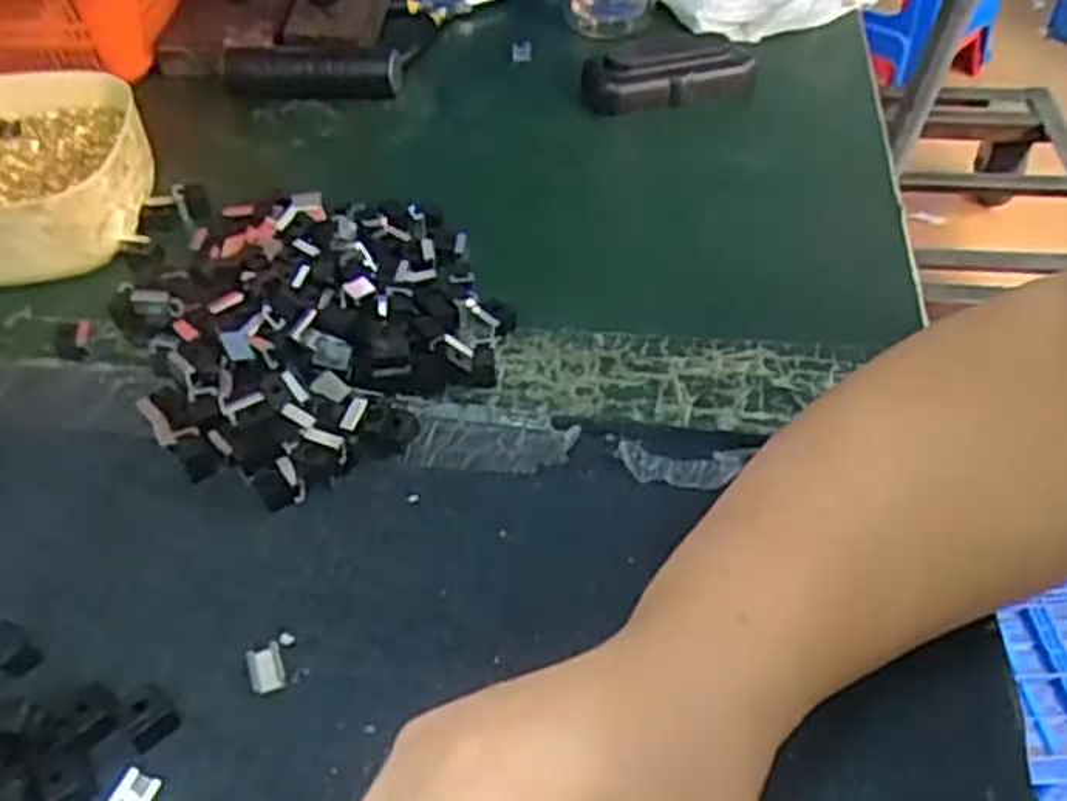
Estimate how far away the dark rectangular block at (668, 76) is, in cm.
59.9
